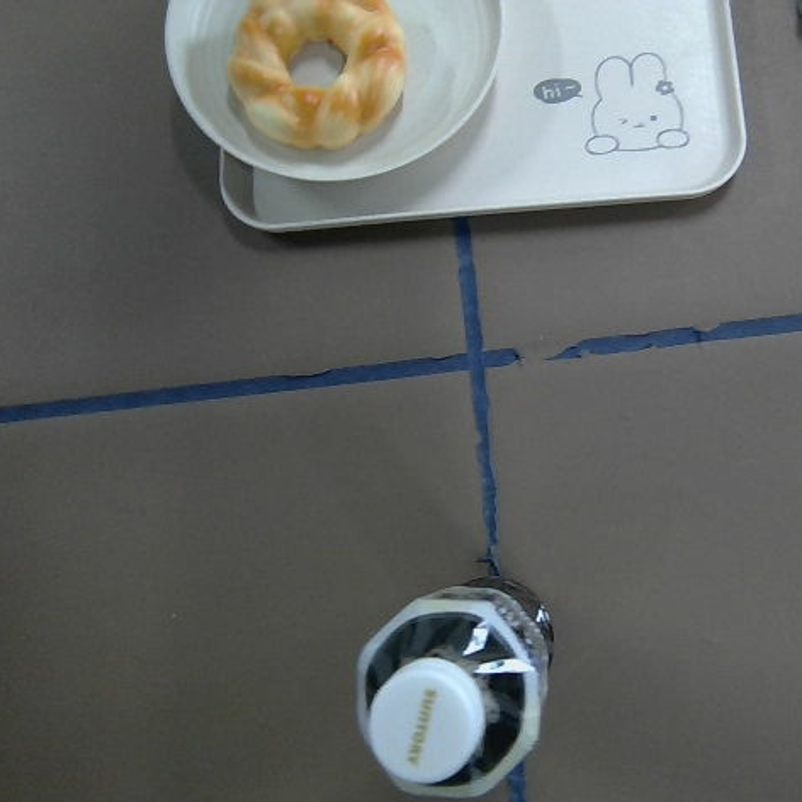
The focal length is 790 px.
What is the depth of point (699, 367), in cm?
43.9
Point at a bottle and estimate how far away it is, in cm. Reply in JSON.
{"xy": [452, 678], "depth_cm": 21.8}
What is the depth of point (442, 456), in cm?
44.1
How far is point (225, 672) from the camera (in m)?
0.43
